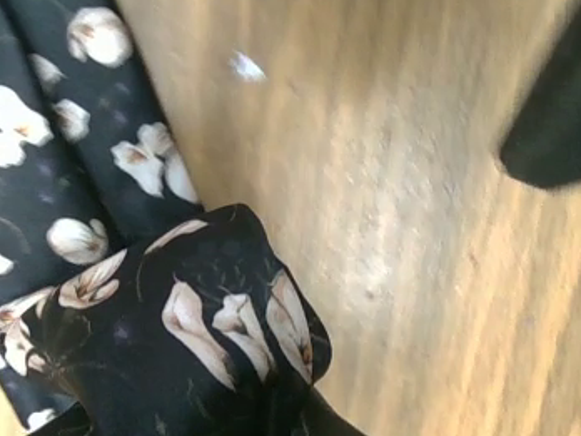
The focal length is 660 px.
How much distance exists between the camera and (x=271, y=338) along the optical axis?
0.102 meters

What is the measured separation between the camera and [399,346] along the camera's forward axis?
16.8 cm

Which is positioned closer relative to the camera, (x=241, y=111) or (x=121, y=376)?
(x=121, y=376)

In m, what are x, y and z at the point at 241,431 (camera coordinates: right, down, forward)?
(-0.008, 0.033, 0.097)

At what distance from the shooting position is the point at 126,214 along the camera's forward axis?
151 mm

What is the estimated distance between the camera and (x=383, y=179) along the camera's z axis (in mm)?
158

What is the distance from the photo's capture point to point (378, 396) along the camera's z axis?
17.0 centimetres

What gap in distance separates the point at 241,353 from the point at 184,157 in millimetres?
66

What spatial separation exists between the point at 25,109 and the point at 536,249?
0.125m

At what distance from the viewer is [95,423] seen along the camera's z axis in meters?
0.094

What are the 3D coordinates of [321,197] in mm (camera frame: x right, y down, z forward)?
(7, -4, 158)

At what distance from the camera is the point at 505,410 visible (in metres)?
0.175

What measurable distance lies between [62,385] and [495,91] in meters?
0.114

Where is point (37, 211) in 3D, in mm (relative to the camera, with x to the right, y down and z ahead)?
(-58, -2, 146)

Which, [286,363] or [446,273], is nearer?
[286,363]

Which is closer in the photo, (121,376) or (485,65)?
(121,376)

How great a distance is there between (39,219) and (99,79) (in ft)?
0.112

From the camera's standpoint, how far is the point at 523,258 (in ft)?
0.544

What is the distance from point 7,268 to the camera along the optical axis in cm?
14.7

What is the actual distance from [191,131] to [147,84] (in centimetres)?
1.4
